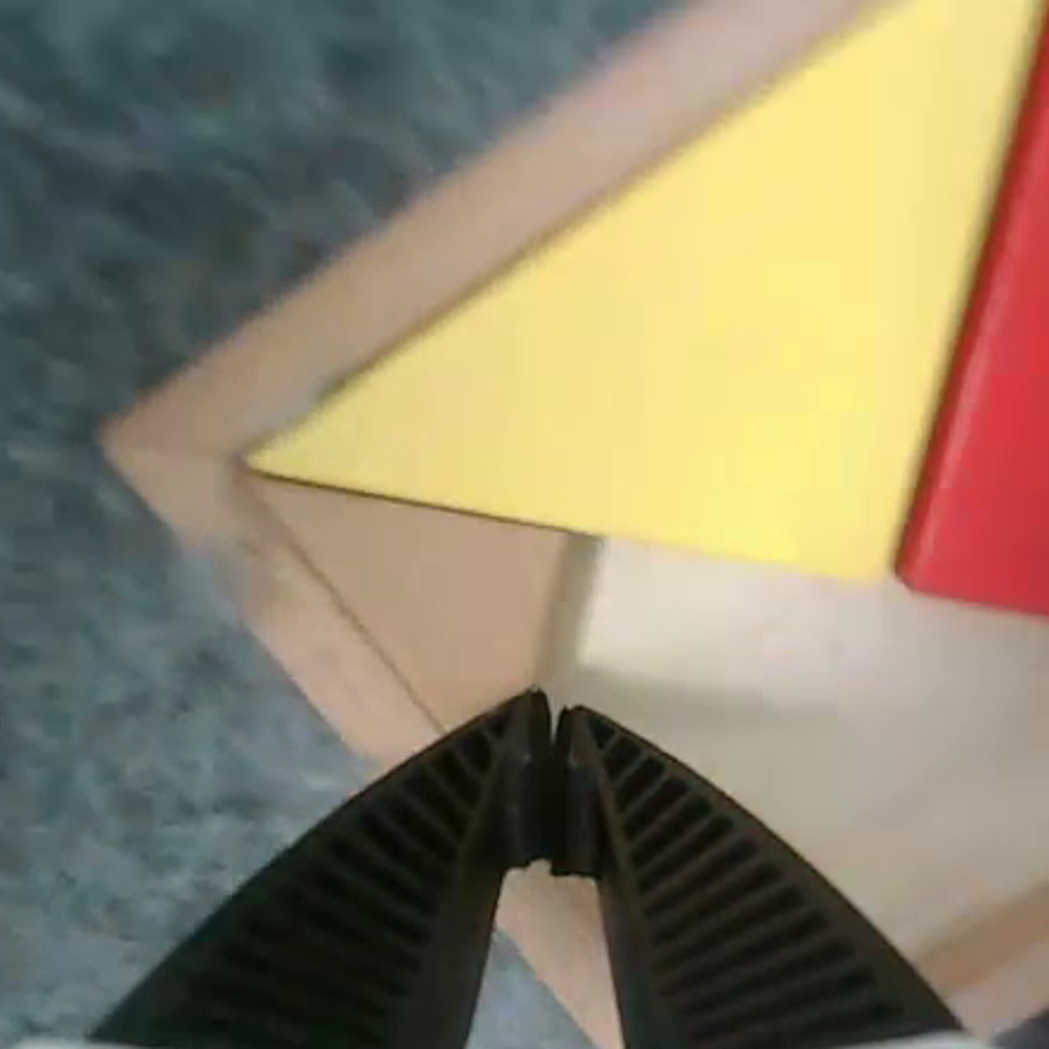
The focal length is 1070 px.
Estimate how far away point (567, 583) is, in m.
0.125
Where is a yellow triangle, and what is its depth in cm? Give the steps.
Position in the image: (709, 368)
Endpoints: (623, 193), (886, 570)
Size in pixels = sqrt((886 - 623)^2 + (570 - 193)^2) = 460 px
Actual size ≈ 5.1 cm
Distance = focal length * actual size / size in pixels = 1070 * 5.1 / 460 = 11.9 cm
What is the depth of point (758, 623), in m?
0.129
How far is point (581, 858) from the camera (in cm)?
11.4
